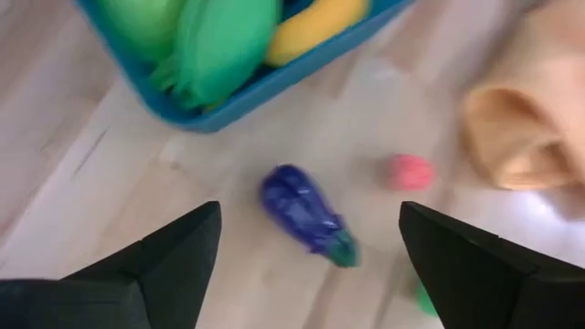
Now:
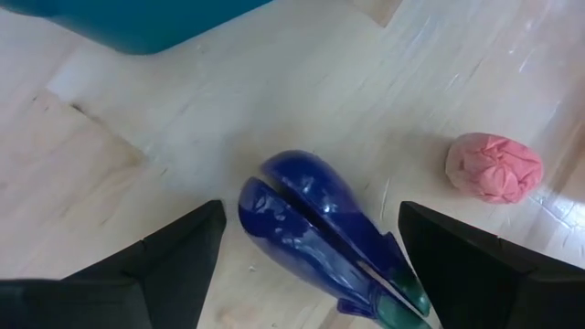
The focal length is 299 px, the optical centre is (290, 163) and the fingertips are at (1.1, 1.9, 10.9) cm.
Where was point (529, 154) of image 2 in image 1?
[423, 163]
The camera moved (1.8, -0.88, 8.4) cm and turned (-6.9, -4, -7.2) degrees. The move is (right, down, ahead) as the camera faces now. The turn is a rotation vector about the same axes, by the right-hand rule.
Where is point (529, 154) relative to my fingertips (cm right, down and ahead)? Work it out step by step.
Same point in image 1: (423, 163)
Lens distortion: small
Corrected for the turn = (423, 163) rotated by (6.9, 4, 7.2) degrees = (451, 145)
Parallax in x = 451 - 529 = -78 px
Pixels from centre = 451 - 290 = 161 px
Depth = (focal length * move right - pixels from centre * move ahead) / parallax = (299 * 1.8 - 161 * 8.4) / (-78) = (538.2 - 1352.4) / (-78) = -814.2 / (-78) = 10.4 cm
Right of the camera = (x - centre x) * depth / focal length = (529 - 290) * 10.4 / 299 = 8.3 cm
Down from the camera = (y - centre y) * depth / focal length = (154 - 163) * 10.4 / 299 = -0.3 cm
From the fingertips = (right, down, depth) - fingertips = (8.3, -0.3, 10.4) - (1.1, 1.9, 10.9) = (7.2, -2.2, -0.5) cm
If I closed now, would that point be between the fingertips? no
